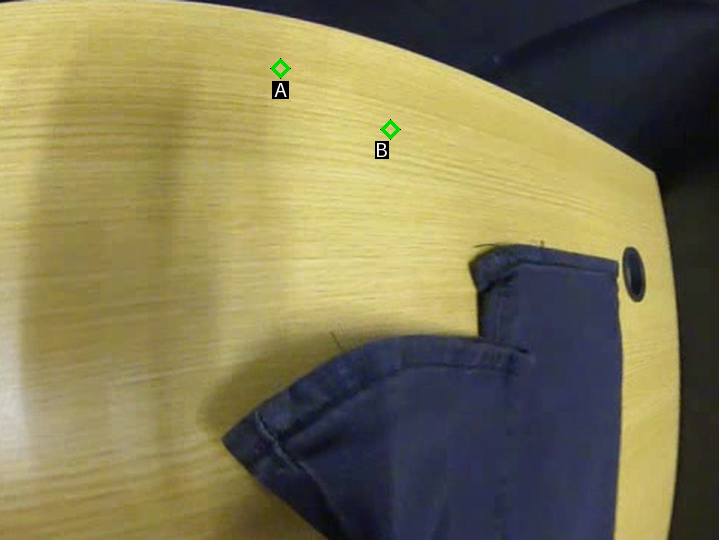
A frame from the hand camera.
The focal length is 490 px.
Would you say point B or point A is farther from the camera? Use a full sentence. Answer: Depth comparison of point B and point A: the farther is point B.
